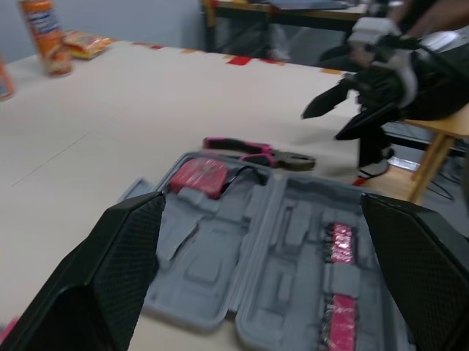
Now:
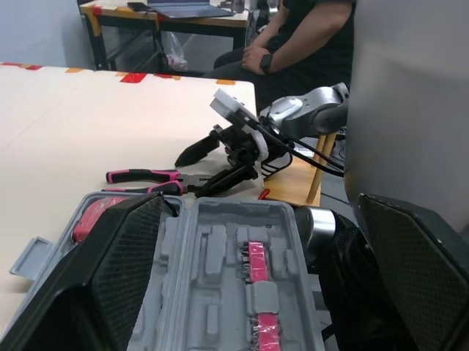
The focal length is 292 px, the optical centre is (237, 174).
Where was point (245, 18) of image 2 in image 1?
[360, 11]
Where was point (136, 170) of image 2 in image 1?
[231, 140]
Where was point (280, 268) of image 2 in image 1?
[366, 256]
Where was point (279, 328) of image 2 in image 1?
[356, 314]
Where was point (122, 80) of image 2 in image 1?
[229, 62]
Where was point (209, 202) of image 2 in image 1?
[299, 178]
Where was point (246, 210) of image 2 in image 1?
[336, 193]
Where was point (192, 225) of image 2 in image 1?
[278, 196]
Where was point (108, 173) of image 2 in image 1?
[205, 138]
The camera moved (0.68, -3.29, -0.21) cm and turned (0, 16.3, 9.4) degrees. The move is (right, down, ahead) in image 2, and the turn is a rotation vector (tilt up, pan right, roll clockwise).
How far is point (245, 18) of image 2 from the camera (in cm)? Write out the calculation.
Match in image 1: (360, 11)
Lens distortion: small
Without the rotation = (360, 11) rotated by (0, -16.3, -9.4) degrees = (245, 11)
Shift in y = 11 - 18 = -7 px, too small to triangulate
Depth by eye ≈ 124.2 cm
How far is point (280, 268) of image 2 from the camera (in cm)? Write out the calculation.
Match in image 1: (366, 256)
Lens distortion: small
Without the rotation = (366, 256) rotated by (0, -16.3, -9.4) degrees = (286, 235)
Shift in y = 235 - 268 = -33 px
Pixels from centre = 235 - 174 = 61 px
Depth = (focal length * move down - pixels from centre * move ahead) / shift = (292 * (-3.29) - 61 * (-0.21)) / (-33) = (-960.68 - (-12.81)) / (-33) = -947.87 / (-33) = 28.7 cm
